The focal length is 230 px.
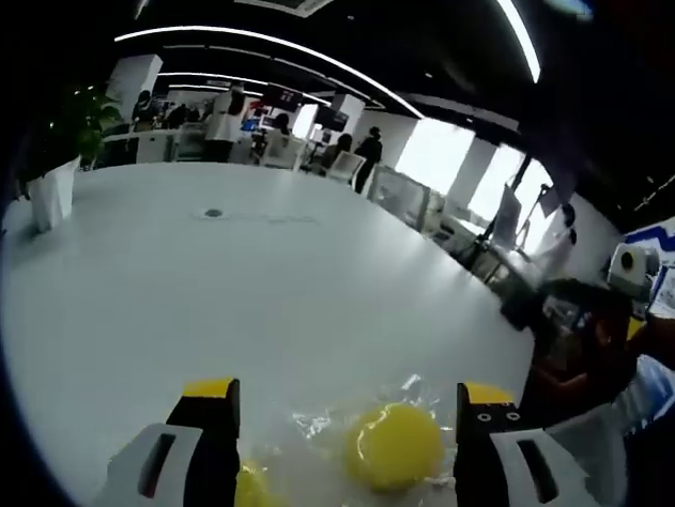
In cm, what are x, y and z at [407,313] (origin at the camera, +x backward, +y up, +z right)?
(-33.6, -9.4, 10.9)

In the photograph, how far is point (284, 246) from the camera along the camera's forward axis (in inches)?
15.29

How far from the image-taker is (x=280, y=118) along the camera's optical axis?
2366 millimetres

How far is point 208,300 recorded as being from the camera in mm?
226

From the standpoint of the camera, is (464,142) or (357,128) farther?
(357,128)

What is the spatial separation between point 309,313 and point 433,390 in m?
0.18

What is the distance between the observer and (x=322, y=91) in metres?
5.57

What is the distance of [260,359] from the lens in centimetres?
18.9

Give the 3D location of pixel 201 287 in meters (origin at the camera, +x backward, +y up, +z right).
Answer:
(-0.239, -0.037, -0.166)

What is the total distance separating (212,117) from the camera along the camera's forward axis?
5.917 ft

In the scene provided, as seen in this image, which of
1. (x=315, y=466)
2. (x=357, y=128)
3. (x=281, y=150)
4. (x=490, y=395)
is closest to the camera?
(x=490, y=395)

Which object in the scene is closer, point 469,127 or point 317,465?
point 317,465

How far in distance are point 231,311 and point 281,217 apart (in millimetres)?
304

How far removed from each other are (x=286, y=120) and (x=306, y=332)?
284.2 cm

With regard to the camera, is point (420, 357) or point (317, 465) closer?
point (317, 465)

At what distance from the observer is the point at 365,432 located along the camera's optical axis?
0.410ft

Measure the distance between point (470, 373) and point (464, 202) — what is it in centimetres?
458.7

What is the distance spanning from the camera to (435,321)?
1.124 feet

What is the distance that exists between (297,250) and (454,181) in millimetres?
4757

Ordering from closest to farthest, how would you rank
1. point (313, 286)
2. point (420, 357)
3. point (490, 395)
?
point (490, 395)
point (420, 357)
point (313, 286)

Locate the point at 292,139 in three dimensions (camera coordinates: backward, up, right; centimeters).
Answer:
(-232.1, 130.8, -51.9)

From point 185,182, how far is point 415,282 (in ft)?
2.14

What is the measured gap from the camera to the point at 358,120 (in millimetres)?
5969
